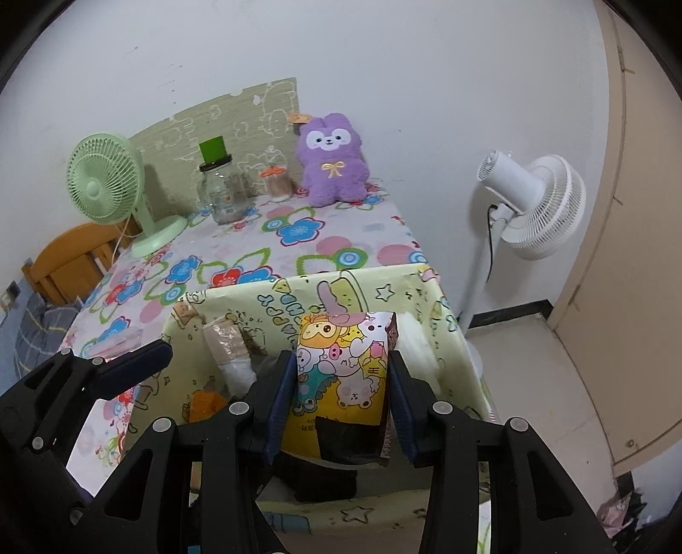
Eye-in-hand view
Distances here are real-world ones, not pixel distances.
distance point (549,177) to point (489,301): 26.3 inches
estimated depth of point (303,434): 3.8 inches
point (261,199) minus point (546,238) depth: 6.8 inches
camera-nearest of point (443,437) and point (549,177): point (443,437)
3D dist point (443,437) to point (303,434): 2.3 inches
